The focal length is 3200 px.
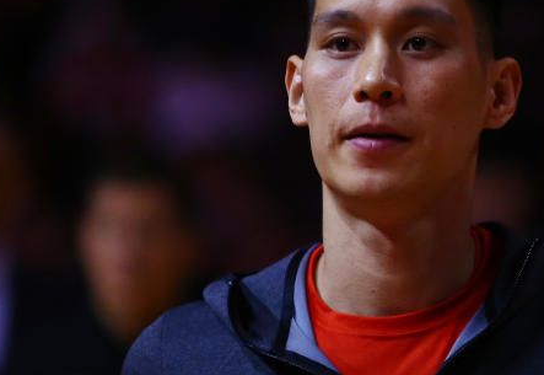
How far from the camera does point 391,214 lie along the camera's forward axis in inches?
166

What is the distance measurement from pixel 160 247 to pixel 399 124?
3.58 metres

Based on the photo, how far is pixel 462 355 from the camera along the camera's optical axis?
4048 mm

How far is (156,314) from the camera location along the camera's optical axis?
7.46 metres

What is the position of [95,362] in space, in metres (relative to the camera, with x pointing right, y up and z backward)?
(-0.39, -0.38, -7.01)

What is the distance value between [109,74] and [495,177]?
564 cm

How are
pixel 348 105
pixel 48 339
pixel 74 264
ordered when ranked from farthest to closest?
1. pixel 74 264
2. pixel 48 339
3. pixel 348 105

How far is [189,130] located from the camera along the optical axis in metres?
15.1

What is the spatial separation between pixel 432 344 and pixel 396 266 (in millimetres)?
126

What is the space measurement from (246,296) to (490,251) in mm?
356

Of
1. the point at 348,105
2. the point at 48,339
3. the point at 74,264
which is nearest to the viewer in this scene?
the point at 348,105

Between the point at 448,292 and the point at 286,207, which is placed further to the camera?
the point at 286,207

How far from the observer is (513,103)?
4.52 meters

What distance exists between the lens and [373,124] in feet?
13.4

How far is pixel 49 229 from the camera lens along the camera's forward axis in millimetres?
13858

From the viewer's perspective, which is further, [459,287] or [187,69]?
[187,69]

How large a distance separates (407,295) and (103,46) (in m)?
11.5

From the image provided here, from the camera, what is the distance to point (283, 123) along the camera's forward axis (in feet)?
49.9

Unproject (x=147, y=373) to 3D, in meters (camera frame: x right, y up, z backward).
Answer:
(-0.17, -0.25, -4.30)

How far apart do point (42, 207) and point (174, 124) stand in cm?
130

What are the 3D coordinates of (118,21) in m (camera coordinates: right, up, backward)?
(-0.77, 0.83, -16.02)

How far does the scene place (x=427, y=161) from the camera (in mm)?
4157

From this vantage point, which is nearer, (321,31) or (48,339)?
(321,31)
